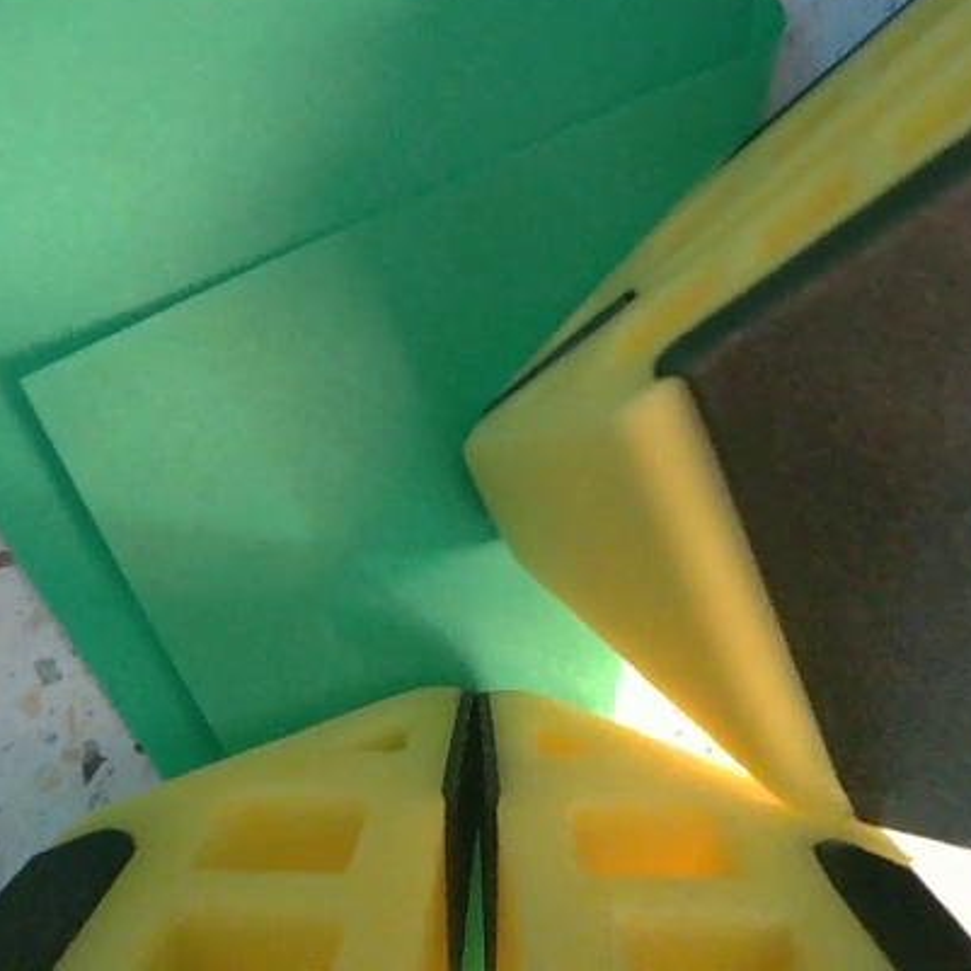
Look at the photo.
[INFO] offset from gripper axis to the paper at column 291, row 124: 17 millimetres to the left; 55 millimetres up
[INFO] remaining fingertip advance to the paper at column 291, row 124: 20 millimetres
